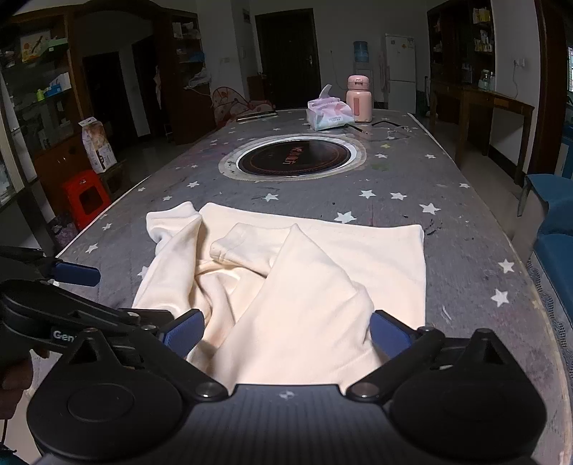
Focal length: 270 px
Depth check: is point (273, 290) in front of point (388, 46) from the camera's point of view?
Yes.
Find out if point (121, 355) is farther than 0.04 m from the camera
Yes.
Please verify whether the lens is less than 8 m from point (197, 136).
Yes.
